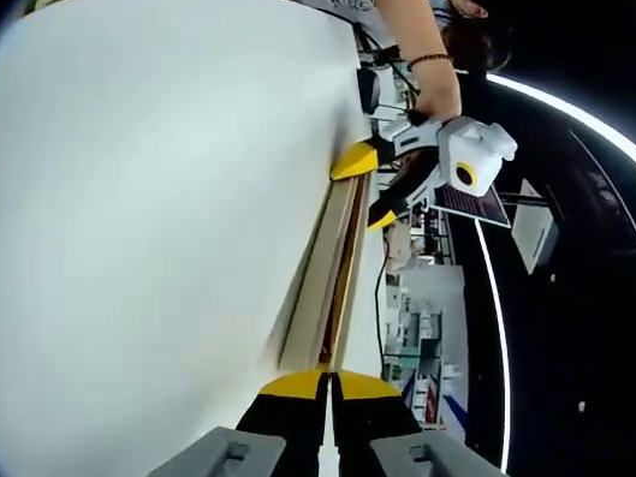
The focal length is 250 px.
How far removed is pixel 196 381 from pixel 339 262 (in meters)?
0.129

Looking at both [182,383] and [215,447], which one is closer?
[215,447]

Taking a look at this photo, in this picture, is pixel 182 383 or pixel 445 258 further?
pixel 445 258

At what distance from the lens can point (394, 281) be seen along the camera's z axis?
3624 mm

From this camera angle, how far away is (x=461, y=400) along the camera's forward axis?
3562 millimetres

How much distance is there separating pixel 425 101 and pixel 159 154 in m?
0.299

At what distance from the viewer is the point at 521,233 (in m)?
2.651

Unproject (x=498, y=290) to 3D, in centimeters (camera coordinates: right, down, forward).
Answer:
(297.8, 81.1, 337.1)

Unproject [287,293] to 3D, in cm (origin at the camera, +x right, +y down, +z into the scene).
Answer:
(-2.0, 3.5, 16.1)

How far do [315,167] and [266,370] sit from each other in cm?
15.8

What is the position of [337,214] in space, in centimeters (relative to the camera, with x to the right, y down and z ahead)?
(1.6, -2.0, 21.2)

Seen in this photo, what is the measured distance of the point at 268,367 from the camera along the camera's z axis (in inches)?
5.27

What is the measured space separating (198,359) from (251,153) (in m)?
0.097

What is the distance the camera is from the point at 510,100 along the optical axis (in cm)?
276.1

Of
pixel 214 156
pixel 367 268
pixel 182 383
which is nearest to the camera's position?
pixel 182 383

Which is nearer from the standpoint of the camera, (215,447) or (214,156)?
(215,447)

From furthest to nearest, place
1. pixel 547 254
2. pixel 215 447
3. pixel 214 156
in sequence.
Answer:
pixel 547 254, pixel 214 156, pixel 215 447

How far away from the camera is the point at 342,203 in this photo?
218 millimetres

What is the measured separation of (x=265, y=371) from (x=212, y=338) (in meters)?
0.053

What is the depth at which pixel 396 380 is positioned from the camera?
404.3 cm

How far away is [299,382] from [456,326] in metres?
5.520

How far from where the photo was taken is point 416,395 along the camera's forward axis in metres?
3.786

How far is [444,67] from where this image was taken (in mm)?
243
